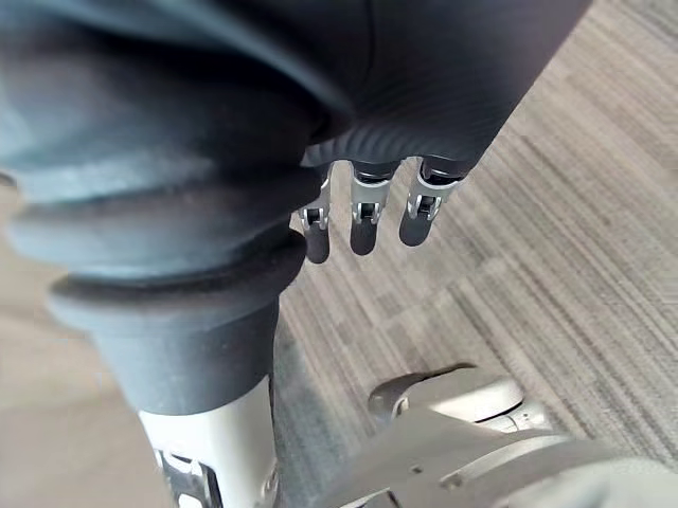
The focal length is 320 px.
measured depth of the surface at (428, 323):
18.6 inches
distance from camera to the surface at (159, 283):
2.2 inches
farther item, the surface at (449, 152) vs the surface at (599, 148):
The surface at (599, 148)
